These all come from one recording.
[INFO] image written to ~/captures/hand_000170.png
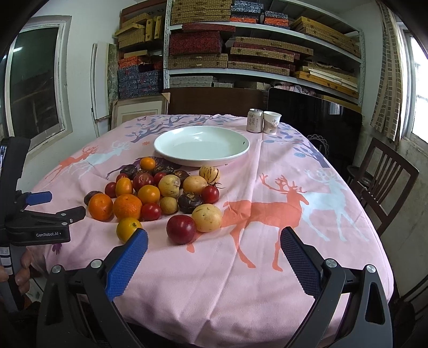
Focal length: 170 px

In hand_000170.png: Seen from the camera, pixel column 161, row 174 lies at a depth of 30.0 cm.
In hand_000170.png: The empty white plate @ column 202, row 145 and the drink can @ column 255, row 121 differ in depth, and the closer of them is the empty white plate.
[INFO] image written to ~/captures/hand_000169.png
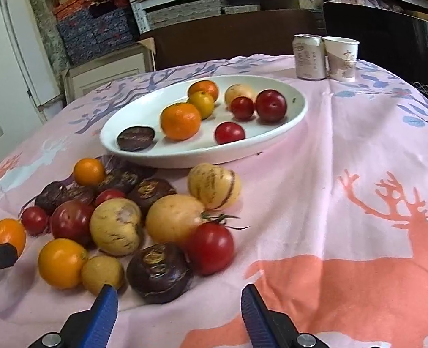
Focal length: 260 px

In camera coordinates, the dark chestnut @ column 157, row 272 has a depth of 13.7 cm.
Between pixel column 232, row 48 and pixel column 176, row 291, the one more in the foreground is pixel column 176, row 291.
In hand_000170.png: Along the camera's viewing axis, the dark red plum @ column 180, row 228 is 18.9 cm out.
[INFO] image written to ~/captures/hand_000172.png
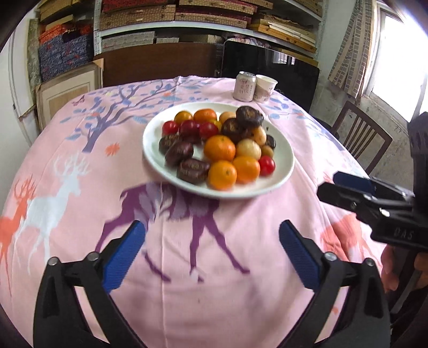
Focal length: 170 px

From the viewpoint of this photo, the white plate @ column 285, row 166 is 24.4 cm away.
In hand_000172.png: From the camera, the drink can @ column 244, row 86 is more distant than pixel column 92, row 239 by 28.7 cm.
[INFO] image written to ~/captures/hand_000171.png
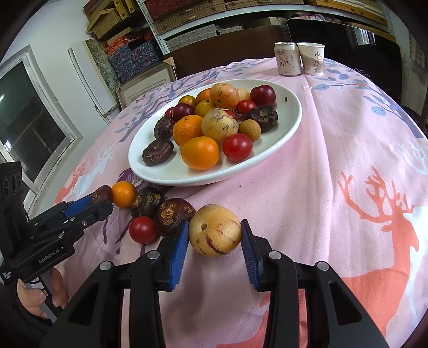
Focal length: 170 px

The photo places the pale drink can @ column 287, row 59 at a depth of 28.3 cm.
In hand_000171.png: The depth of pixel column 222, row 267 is 11.8 cm.
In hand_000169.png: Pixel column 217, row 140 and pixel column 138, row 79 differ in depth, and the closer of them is pixel column 217, row 140.
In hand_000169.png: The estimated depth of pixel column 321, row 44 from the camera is 43.2 cm.
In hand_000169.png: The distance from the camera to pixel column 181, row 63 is 128.4 cm.
